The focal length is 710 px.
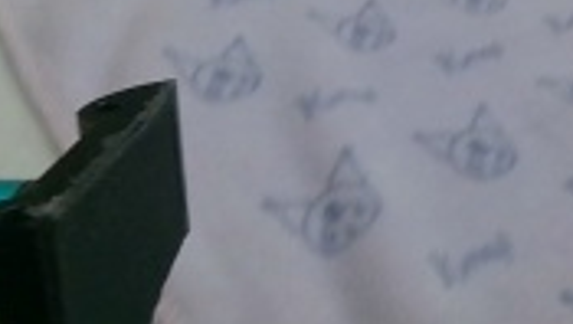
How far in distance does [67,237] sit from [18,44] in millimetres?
167

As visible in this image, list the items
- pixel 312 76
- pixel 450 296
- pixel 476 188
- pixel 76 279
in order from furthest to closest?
pixel 312 76
pixel 476 188
pixel 450 296
pixel 76 279

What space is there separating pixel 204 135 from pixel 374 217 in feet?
0.17

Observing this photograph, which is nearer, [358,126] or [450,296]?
[450,296]

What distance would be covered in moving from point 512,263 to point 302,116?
0.237 feet

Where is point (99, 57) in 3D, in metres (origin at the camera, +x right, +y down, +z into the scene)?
(-0.055, -0.032, 0.218)

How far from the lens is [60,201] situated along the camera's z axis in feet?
0.23

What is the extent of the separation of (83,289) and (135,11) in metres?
0.18

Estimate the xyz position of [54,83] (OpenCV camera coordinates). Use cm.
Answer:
(-6.5, -2.3, 20.9)

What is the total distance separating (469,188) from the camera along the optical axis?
0.20 m

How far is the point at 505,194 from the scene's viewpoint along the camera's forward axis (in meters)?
0.20

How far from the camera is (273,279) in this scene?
0.17 meters

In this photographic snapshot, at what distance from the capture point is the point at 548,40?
0.813 ft

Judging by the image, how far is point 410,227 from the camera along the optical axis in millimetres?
185

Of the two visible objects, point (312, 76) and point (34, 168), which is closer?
point (34, 168)

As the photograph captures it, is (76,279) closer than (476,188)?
Yes

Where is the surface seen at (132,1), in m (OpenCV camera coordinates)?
(-0.050, -0.054, 0.238)

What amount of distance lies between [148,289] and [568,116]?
173mm

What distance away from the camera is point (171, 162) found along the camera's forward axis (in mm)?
97

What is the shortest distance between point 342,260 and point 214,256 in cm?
3.1

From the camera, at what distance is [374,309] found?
0.551 ft

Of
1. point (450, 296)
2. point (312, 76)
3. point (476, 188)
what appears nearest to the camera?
point (450, 296)

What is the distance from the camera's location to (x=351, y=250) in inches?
7.04
